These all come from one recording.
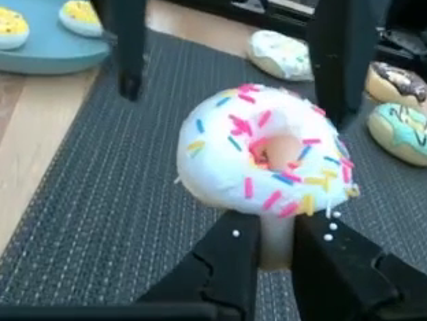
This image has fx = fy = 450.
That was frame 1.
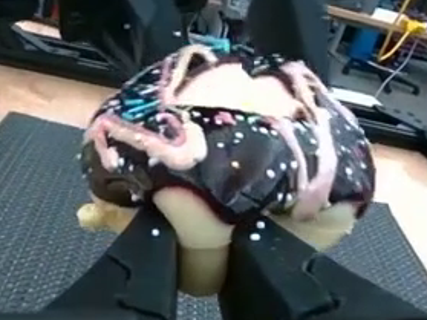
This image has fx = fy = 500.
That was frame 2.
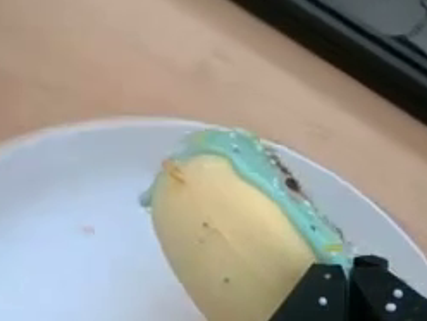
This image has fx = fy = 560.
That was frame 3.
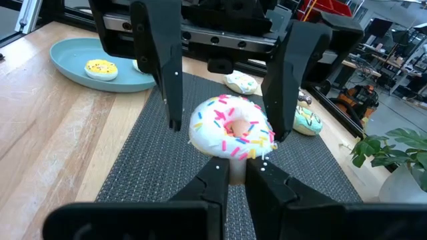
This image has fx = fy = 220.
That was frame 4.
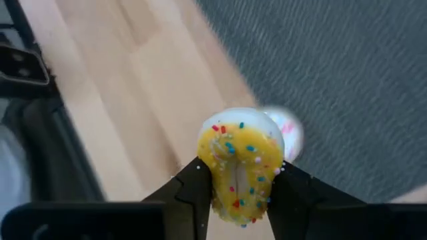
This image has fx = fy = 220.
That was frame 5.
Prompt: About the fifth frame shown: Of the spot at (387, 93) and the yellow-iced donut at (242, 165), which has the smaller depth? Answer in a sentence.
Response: It looks like the yellow-iced donut at (242, 165) is nearer.

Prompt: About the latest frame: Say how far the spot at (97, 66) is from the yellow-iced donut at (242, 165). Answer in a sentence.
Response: That's roughly 21.8 cm.

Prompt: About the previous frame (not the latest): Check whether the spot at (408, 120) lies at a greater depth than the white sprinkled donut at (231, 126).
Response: Yep

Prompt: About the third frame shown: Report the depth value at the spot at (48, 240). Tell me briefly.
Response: 18.1 cm, roughly.

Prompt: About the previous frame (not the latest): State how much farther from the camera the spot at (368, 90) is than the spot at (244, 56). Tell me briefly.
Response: By about 236.3 cm.

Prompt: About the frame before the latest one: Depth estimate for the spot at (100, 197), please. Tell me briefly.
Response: 19.9 cm.

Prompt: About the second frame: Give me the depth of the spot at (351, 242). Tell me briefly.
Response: Close to 40.9 cm.

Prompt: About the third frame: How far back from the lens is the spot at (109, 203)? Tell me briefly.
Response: Somewhere near 19.1 cm.

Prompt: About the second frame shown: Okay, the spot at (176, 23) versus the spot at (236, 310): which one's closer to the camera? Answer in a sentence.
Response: That's the spot at (236, 310).

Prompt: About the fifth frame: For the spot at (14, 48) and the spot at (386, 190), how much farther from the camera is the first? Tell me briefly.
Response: 5.3 cm more distance.

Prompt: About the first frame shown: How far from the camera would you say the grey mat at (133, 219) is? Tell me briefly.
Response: Around 26.6 cm.

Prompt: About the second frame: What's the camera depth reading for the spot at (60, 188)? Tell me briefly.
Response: Approximately 35.1 cm.

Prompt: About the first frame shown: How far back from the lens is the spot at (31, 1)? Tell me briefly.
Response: Roughly 42.7 cm.

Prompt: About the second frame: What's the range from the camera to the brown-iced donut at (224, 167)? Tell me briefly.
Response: Somewhere near 9.4 cm.

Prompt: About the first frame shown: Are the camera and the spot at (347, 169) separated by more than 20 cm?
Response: Nope

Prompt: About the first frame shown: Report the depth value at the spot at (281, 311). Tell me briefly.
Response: Around 24.8 cm.

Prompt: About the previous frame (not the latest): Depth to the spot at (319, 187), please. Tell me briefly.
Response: Approximately 32.2 cm.

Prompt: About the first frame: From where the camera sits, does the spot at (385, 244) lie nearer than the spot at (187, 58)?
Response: Yep

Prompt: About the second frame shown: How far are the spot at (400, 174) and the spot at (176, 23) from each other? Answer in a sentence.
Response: It comes to 46.7 cm.

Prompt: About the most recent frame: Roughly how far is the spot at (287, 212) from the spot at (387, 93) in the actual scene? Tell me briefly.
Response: approx 15.6 cm

